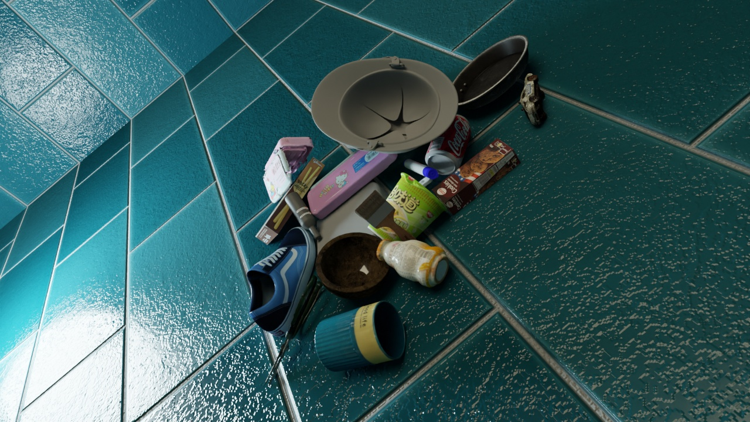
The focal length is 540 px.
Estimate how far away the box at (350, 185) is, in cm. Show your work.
Edge pixels: (315, 217), (394, 153)
Actual span ≈ 20.6 cm
Apparent span = √((394 − 315)² + (217 − 153)²) = 102 px
Distance from the camera = focal length × actual span ÷ apparent span = 540 × 20.6 ÷ 102 = 109.1 cm
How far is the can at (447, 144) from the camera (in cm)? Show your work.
Edge pixels: (468, 121), (427, 165)
Actual span ≈ 10.9 cm
Apparent span = √((468 − 427)² + (165 − 121)²) = 60 px
Distance from the camera = focal length × actual span ÷ apparent span = 540 × 10.9 ÷ 60 = 98.1 cm
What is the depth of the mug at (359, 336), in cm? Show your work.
Edge pixels: (315, 348), (403, 326)
Actual span ≈ 13.3 cm
Apparent span = √((403 − 315)² + (348 − 326)²) = 91 px
Distance from the camera = focal length × actual span ÷ apparent span = 540 × 13.3 ÷ 91 = 78.9 cm
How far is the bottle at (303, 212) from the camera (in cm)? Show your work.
Edge pixels: (287, 193), (320, 239)
Actual span ≈ 11.3 cm
Apparent span = √((320 − 287)² + (239 − 193)²) = 57 px
Distance from the camera = focal length × actual span ÷ apparent span = 540 × 11.3 ÷ 57 = 107.1 cm
